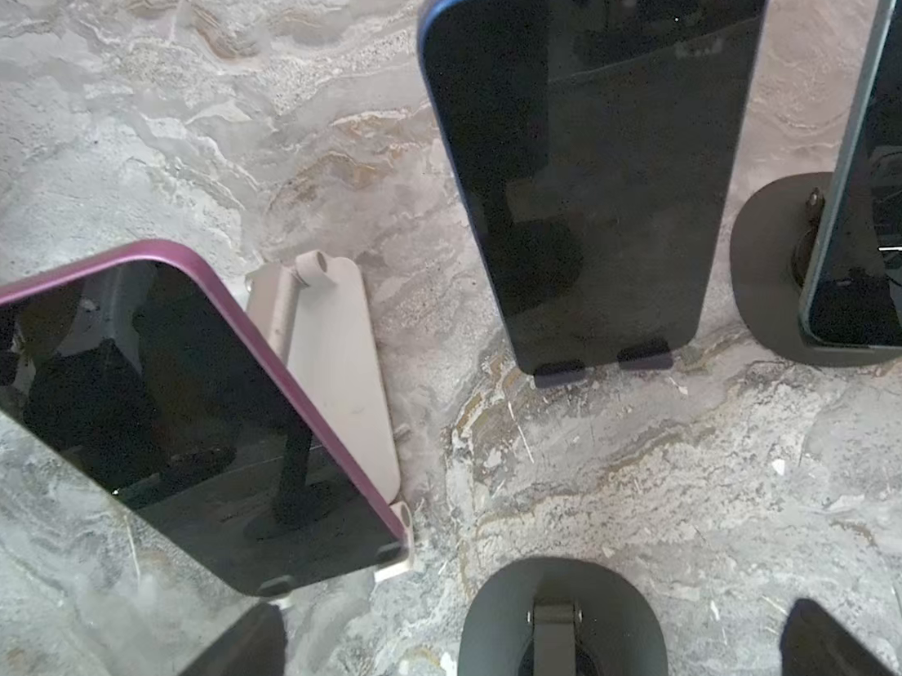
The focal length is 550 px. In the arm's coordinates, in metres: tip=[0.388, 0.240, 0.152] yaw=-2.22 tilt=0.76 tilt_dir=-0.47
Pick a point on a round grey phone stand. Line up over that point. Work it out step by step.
Round grey phone stand: pixel (562, 633)
Where the gripper would land: (581, 545)
Error right in the picture ≈ -0.007 m
Error up in the picture ≈ -0.025 m
Picture right, in the arm's axes = (cos(yaw), sin(yaw)) = (cos(-2.22), sin(-2.22)) = (-0.605, -0.797)
Picture up, in the arm's axes = (-sin(yaw), cos(yaw)) = (0.797, -0.605)
Move = error right × picture right + error up × picture up = -0.007 × (-0.605, -0.797) + (-0.025) × (0.797, -0.605) = (-0.016, 0.021) m
Target = tip + move = (0.388, 0.240) + (-0.016, 0.021) = (0.372, 0.261) m
Distance to move = √((-0.016)² + 0.021²) = 0.026 m
Lined up before moving (within 0.02 m)? 0.026 ≥ 0.02, so no
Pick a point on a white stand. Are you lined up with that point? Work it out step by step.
White stand: pixel (311, 320)
Where the gripper would land: (581, 545)
Error right in the picture ≈ -0.123 m
Error up in the picture ≈ 0.094 m
Picture right, in the arm's axes = (cos(yaw), sin(yaw)) = (cos(-2.22), sin(-2.22)) = (-0.605, -0.797)
Picture up, in the arm's axes = (-sin(yaw), cos(yaw)) = (0.797, -0.605)
Move = error right × picture right + error up × picture up = -0.123 × (-0.605, -0.797) + 0.094 × (0.797, -0.605) = (0.149, 0.041) m
Target = tip + move = (0.388, 0.240) + (0.149, 0.041) = (0.537, 0.281) m
Distance to move = √(0.149² + 0.041²) = 0.155 m
Lined up (within 0.02 m)? 0.155 ≥ 0.02, so no
